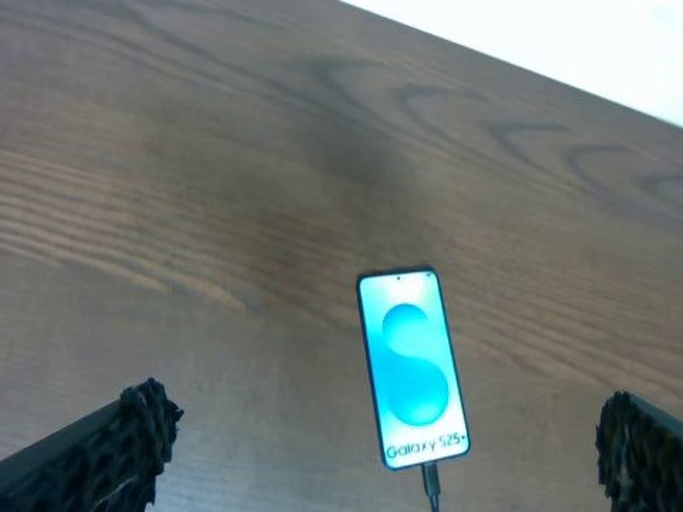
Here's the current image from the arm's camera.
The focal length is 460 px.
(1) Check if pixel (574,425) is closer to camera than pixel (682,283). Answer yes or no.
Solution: yes
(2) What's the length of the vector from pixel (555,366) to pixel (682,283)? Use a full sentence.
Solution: The straight-line distance between pixel (555,366) and pixel (682,283) is 19.8 cm.
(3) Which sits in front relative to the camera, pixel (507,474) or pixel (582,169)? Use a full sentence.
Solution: Of pixel (582,169) and pixel (507,474), the one nearer the lens is pixel (507,474).
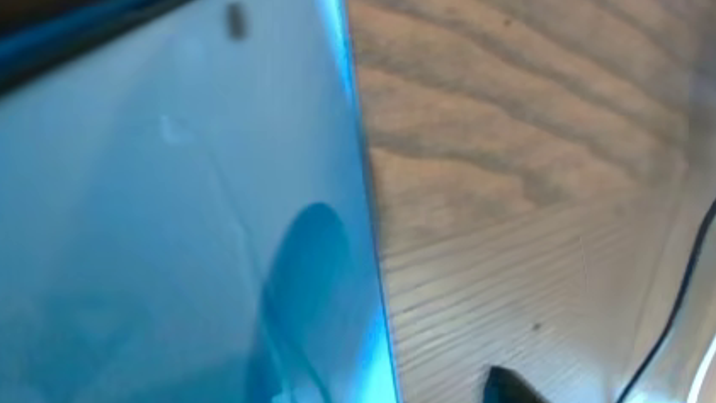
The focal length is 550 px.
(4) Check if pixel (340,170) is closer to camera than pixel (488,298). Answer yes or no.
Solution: yes
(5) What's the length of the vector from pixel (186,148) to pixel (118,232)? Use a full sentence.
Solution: The straight-line distance between pixel (186,148) and pixel (118,232) is 1.3 cm.
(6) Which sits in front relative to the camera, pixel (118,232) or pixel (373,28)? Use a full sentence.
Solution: Of pixel (373,28) and pixel (118,232), the one nearer the lens is pixel (118,232).
